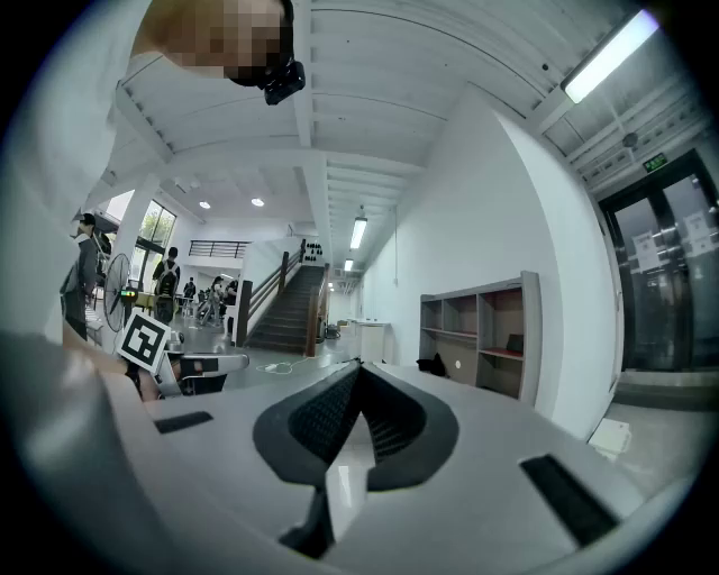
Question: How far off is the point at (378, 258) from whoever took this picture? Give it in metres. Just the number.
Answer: 3.77

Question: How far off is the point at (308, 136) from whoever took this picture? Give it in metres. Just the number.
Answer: 1.27

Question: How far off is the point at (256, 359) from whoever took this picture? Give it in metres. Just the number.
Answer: 2.30

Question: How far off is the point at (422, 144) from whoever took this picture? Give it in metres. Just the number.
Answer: 1.45

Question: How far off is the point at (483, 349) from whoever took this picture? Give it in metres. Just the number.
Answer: 0.67

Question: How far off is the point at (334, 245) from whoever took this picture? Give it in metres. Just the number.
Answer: 4.43

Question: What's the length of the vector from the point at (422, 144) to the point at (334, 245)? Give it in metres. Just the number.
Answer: 3.33

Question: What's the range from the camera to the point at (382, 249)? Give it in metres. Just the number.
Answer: 3.37

